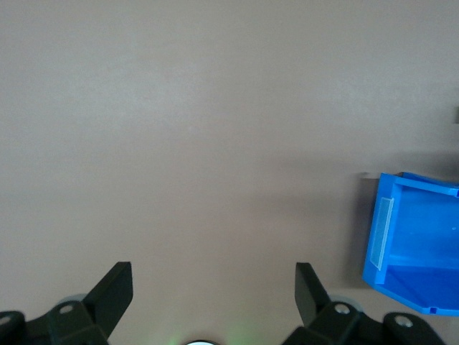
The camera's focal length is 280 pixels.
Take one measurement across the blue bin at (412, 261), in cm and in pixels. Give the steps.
Real size ≈ 26.5 cm
Edge pixels: (410, 173), (410, 307)
Size in the image = 307 − 173 = 134 px
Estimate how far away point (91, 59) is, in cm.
57.3
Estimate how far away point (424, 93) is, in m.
0.576
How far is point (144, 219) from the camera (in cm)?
63.6
